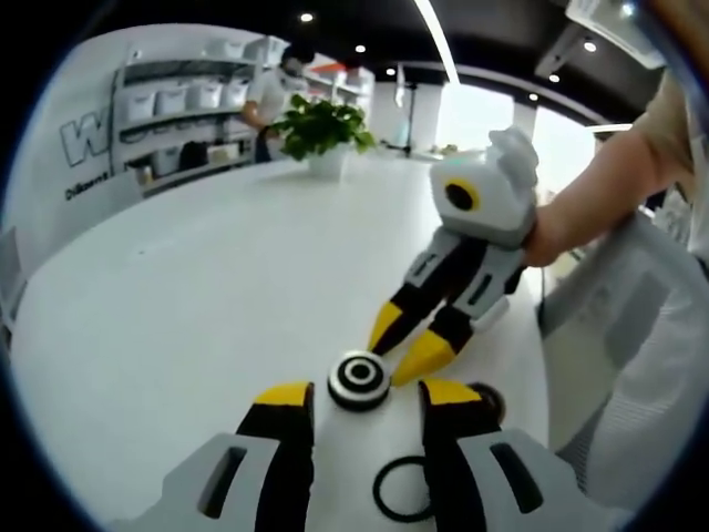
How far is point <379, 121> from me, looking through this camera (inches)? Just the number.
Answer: 168.7
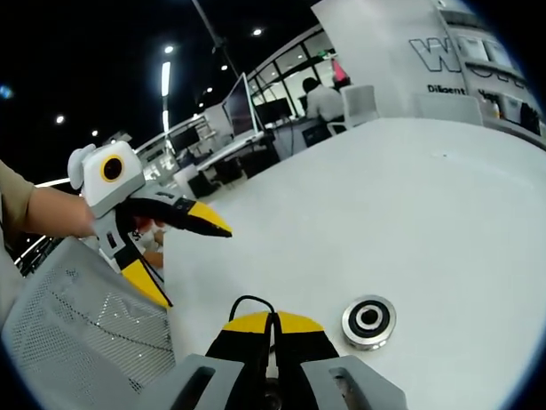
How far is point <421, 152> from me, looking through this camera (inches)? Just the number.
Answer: 13.4
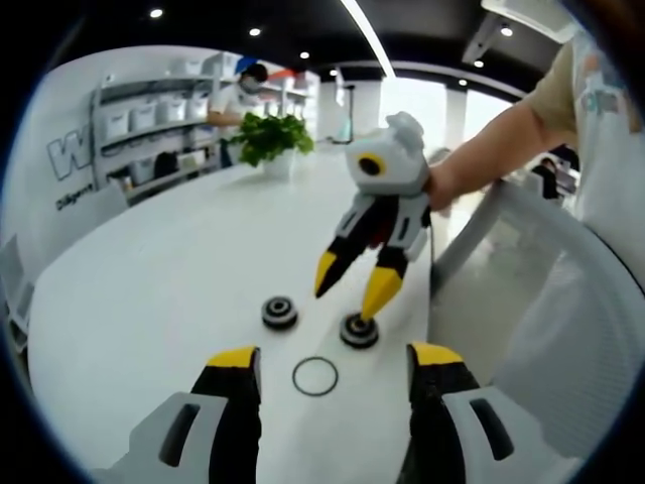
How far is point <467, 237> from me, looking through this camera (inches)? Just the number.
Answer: 11.2
